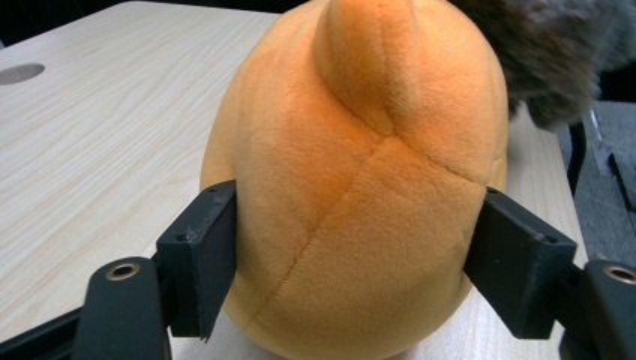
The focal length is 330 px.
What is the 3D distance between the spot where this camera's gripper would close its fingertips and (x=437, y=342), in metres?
0.085

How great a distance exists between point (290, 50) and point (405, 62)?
2.9 centimetres

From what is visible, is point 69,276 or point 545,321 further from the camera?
point 69,276

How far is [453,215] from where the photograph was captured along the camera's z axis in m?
0.075

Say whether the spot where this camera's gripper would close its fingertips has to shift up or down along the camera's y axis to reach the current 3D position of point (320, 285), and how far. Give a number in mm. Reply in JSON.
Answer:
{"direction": "down", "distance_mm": 18}

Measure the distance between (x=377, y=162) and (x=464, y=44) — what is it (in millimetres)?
33

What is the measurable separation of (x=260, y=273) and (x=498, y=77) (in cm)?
7.7

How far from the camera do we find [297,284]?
7.9 centimetres

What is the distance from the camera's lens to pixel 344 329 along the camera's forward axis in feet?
0.264

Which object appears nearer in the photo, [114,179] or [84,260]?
[84,260]

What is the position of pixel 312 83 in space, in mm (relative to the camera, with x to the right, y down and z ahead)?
(-1, -22, 74)

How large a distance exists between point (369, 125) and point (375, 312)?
4.5cm

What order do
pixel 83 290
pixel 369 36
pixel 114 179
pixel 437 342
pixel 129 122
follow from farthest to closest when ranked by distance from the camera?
pixel 129 122
pixel 114 179
pixel 83 290
pixel 437 342
pixel 369 36

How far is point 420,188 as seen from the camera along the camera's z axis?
0.234 ft

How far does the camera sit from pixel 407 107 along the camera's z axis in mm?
68

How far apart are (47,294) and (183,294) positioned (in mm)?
149

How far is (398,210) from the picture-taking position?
7.2 cm

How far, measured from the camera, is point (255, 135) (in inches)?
3.11

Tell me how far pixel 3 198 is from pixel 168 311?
230mm

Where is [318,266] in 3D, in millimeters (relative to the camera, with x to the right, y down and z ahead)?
(0, 20, 77)

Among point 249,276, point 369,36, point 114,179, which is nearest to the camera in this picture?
point 369,36

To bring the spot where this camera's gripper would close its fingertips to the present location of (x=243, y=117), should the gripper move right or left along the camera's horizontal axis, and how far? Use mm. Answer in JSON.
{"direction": "left", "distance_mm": 29}

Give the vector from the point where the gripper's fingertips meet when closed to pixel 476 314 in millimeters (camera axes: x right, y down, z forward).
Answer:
(65, 56, 40)

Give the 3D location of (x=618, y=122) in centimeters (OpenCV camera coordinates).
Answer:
(129.6, -25.0, 139.4)

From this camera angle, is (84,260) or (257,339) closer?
(257,339)

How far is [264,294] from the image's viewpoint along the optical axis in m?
0.082

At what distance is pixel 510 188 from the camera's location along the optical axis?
0.691 feet
